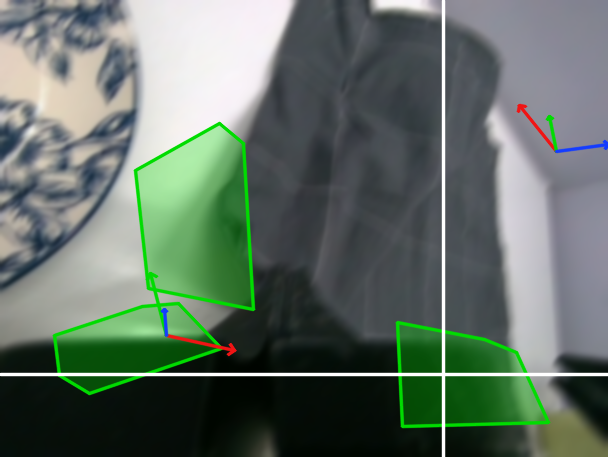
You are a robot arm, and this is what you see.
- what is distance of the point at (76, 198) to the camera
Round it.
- 6 inches
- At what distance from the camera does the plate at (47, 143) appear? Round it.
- 6 inches
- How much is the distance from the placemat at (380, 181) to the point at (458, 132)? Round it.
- 6 inches
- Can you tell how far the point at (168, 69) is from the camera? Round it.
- 8 inches
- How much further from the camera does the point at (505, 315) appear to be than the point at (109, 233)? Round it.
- 13 inches
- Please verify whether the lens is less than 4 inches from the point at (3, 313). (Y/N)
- N
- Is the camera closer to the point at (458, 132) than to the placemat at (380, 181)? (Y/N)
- N
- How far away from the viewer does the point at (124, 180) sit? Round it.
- 7 inches
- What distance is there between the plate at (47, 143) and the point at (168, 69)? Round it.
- 3 inches
